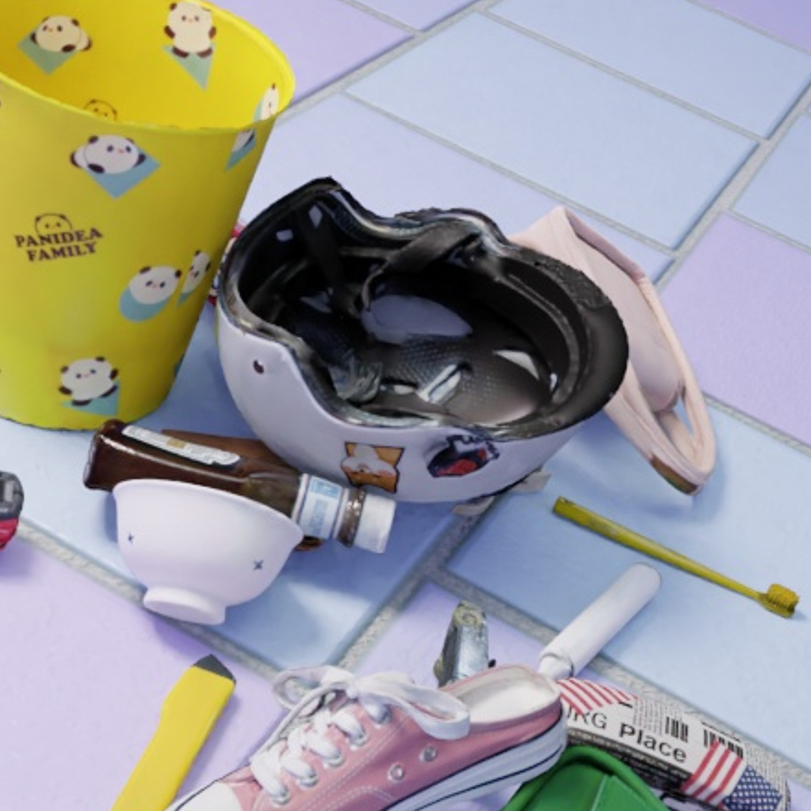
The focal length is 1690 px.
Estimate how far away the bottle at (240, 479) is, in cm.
108.1
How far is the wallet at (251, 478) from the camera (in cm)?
114.6
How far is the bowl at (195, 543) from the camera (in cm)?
102.2
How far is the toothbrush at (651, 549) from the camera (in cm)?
123.6
